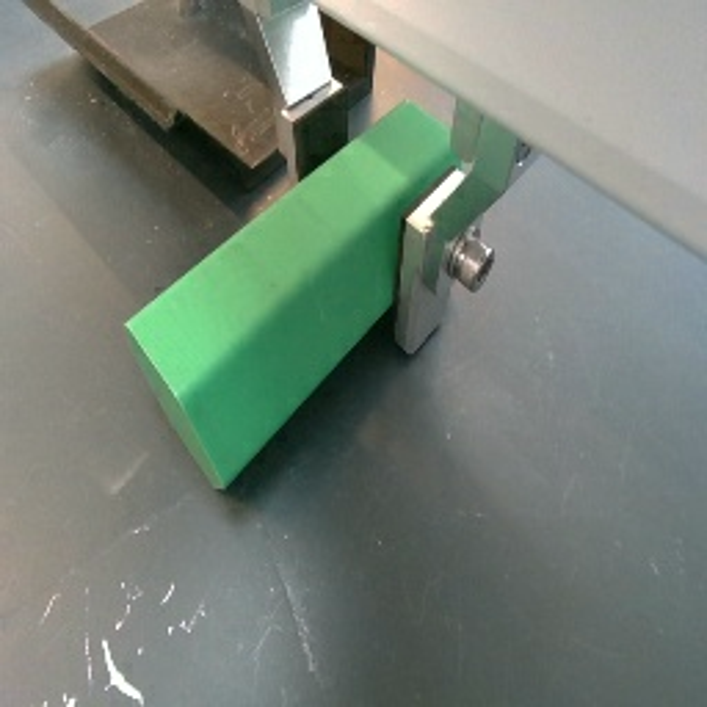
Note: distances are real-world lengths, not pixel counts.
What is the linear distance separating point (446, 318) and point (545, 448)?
1.72 inches

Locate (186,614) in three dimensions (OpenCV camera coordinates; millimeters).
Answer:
(-39, 47, 104)

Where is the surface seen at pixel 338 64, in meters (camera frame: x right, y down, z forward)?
(-0.004, -0.103, 0.203)

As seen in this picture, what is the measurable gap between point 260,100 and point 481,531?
156 mm

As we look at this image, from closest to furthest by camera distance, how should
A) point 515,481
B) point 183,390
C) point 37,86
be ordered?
point 183,390 < point 515,481 < point 37,86

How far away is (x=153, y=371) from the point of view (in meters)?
0.103

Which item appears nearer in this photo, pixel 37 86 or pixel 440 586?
pixel 440 586

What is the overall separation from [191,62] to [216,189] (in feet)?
0.203

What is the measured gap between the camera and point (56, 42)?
214 mm

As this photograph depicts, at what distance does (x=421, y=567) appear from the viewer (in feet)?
0.363

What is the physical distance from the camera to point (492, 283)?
155 mm

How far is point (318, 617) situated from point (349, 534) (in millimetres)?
17

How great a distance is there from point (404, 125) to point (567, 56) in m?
0.084

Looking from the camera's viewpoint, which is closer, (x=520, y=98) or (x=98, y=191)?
(x=520, y=98)

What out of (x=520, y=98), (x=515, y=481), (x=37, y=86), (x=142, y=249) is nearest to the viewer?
(x=520, y=98)

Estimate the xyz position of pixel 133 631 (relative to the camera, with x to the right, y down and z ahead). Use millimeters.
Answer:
(-50, 50, 102)

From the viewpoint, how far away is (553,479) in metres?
0.123

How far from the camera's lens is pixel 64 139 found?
0.594ft

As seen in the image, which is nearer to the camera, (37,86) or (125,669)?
(125,669)

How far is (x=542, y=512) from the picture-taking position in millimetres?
118

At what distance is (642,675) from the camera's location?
0.102 metres

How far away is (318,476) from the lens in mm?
120

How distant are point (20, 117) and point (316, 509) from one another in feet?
0.612
